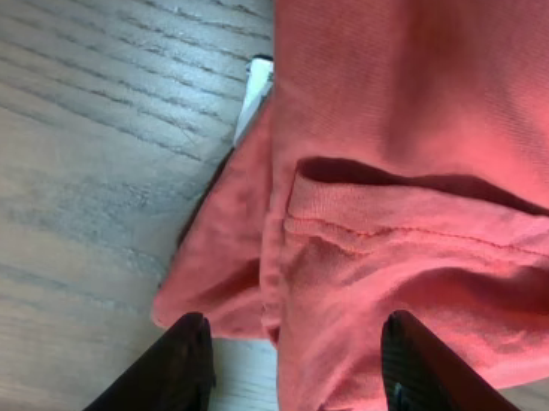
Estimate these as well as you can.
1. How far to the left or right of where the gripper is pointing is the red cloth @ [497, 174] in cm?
right: 6.1 centimetres
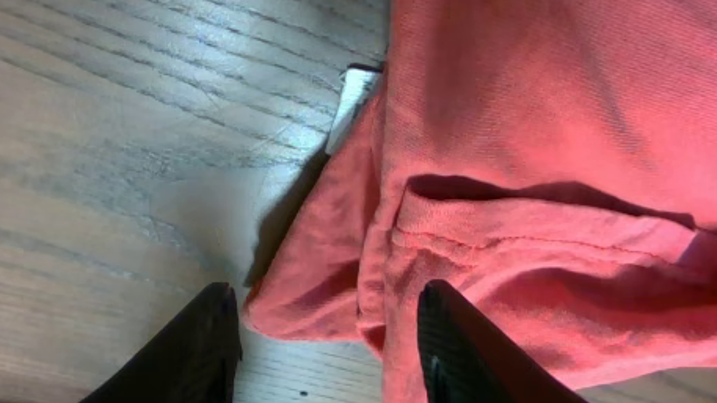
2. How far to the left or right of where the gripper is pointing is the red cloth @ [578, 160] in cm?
right: 7.1 centimetres
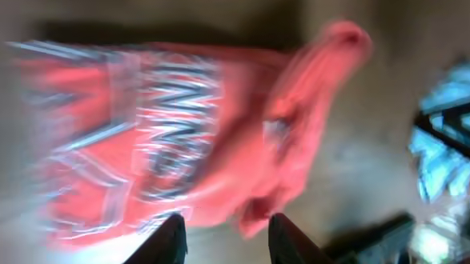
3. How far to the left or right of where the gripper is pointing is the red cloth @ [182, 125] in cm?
left: 3.2 centimetres
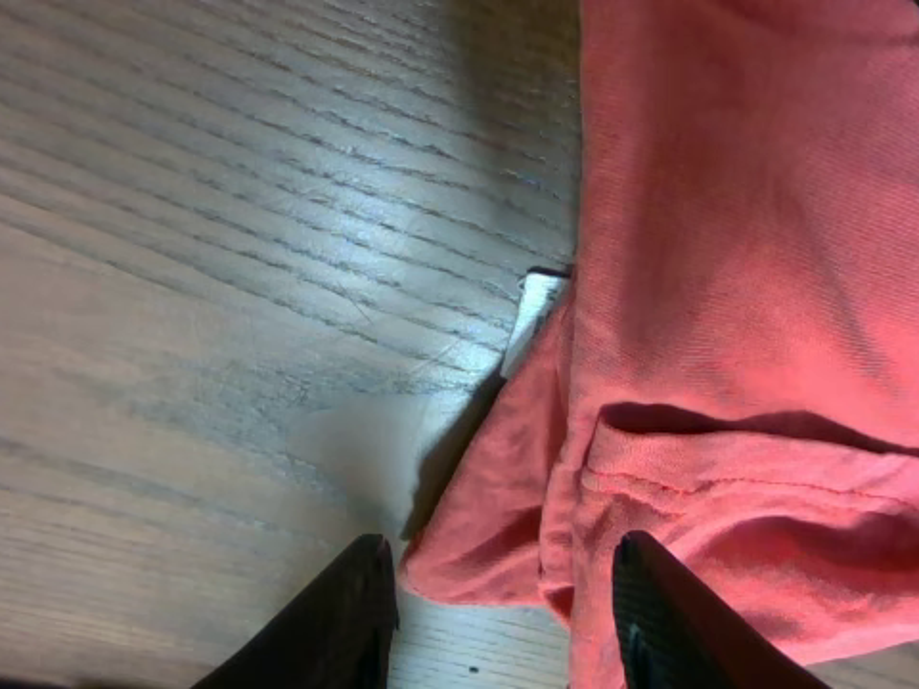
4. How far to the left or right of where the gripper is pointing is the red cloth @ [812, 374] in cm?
right: 7.2 centimetres
